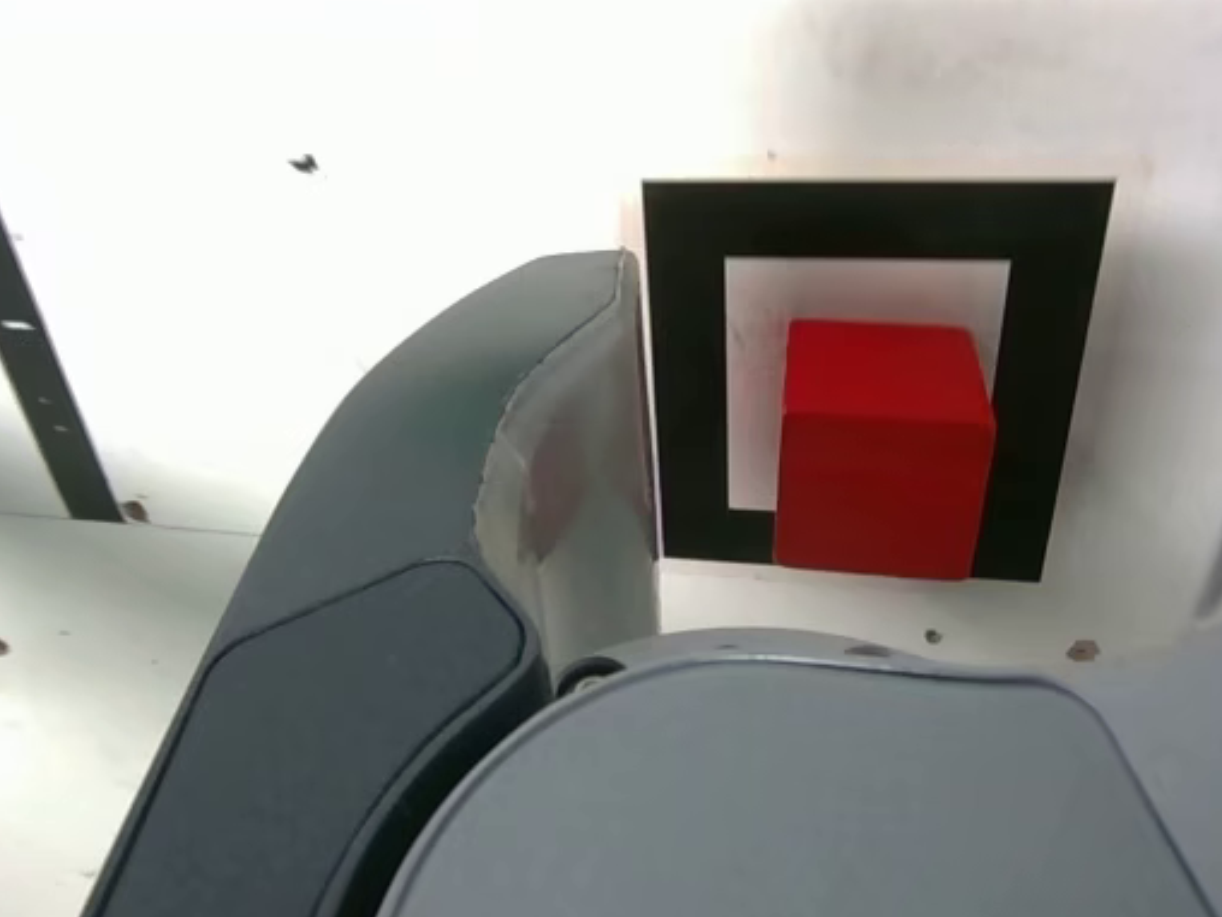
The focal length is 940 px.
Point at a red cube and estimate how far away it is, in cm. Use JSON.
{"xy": [886, 405], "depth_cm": 18.3}
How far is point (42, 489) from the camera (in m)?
0.29
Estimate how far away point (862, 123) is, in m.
0.19
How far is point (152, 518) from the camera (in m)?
0.29
